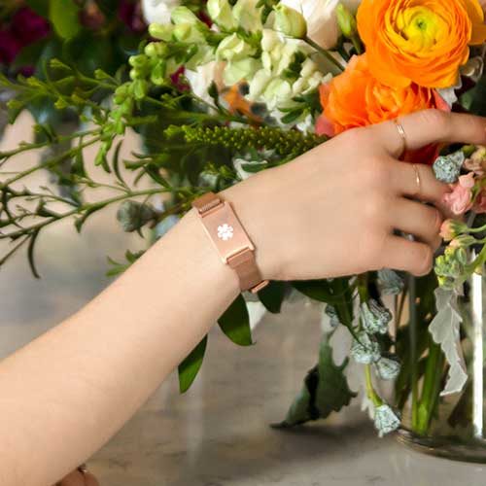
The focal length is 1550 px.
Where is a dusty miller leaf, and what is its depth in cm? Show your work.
Pixel: (449, 338)
Opposite edges: (442, 289), (456, 392)
Size in the image = √((456 − 442)² + (392 − 289)²) = 104 px
Physical size ≈ 5.5 cm
Depth = focal length × physical size ÷ size in the image = 1550 × 5.5 ÷ 104 = 82.0 cm
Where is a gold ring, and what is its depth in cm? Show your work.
Pixel: (401, 134)
Opposite edges: (397, 119), (404, 151)
Size in the image = √((404 − 397)² + (151 − 119)²) = 33 px
Physical size ≈ 1.7 cm
Depth = focal length × physical size ÷ size in the image = 1550 × 1.7 ÷ 33 = 79.8 cm
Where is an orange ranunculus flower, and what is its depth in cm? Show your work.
Pixel: (371, 103)
Opposite edges: (321, 95), (449, 110)
Size in the image = √((449 − 321)² + (110 − 95)²) = 129 px
Physical size ≈ 6.7 cm
Depth = focal length × physical size ÷ size in the image = 1550 × 6.7 ÷ 129 = 80.5 cm
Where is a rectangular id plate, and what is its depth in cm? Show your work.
Pixel: (225, 231)
Opposite edges: (213, 210), (238, 252)
Size in the image = √((238 − 213)² + (252 − 210)²) = 49 px
Physical size ≈ 2.5 cm
Depth = focal length × physical size ÷ size in the image = 1550 × 2.5 ÷ 49 = 79.1 cm
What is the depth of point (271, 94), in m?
0.829
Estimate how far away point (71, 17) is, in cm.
94.5
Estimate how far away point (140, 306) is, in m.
0.795
